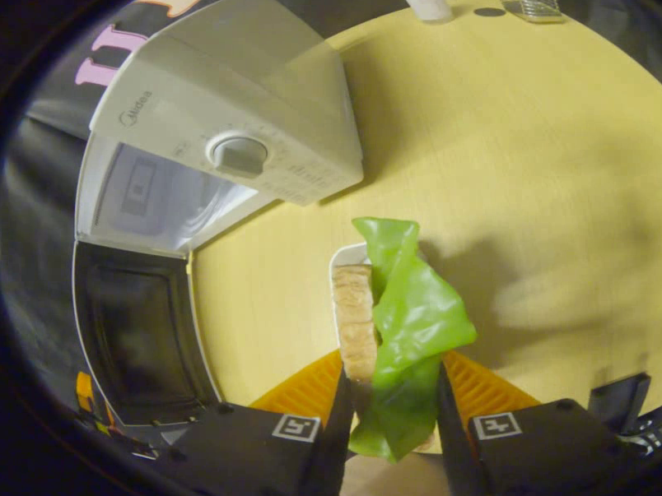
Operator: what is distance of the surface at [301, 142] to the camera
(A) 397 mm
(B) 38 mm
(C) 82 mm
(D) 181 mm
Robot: (D) 181 mm
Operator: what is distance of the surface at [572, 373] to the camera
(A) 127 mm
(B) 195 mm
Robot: (A) 127 mm
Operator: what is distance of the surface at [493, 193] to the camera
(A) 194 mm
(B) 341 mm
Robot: (A) 194 mm
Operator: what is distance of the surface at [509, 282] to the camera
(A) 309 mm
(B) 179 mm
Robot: (B) 179 mm
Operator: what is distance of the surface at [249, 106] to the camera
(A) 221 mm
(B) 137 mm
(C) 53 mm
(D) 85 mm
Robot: (B) 137 mm
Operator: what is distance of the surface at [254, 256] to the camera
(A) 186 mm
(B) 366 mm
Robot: (B) 366 mm
